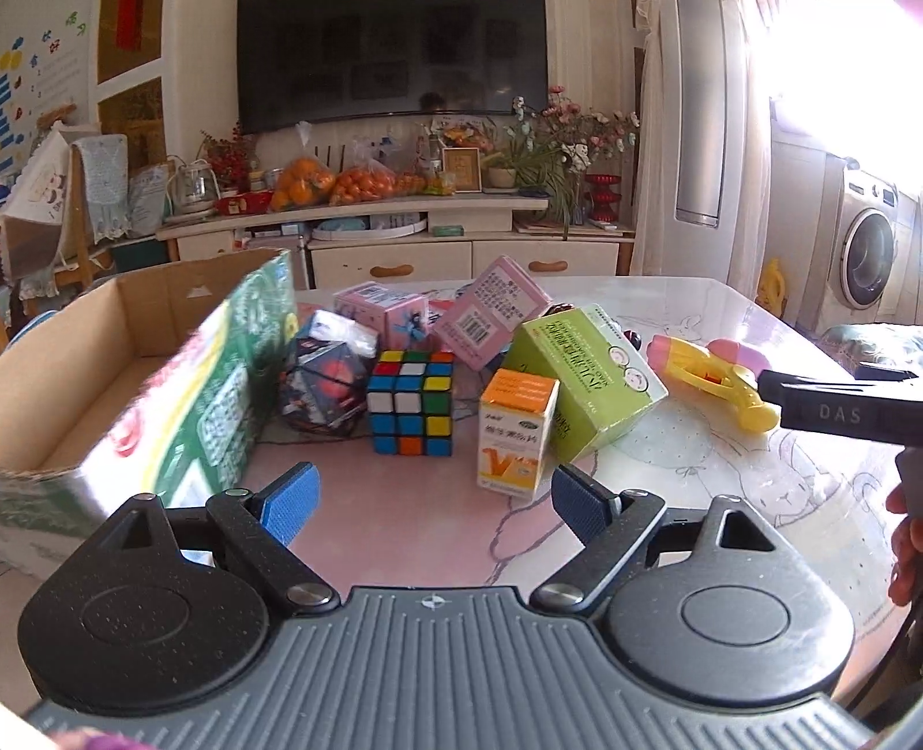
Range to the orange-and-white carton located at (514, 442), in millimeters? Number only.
212
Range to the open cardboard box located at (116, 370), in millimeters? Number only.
351
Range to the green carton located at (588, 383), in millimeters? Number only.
228
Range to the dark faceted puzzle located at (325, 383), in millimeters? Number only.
248
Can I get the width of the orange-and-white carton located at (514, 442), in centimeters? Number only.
3.6
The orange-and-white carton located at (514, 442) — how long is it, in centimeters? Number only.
6.6
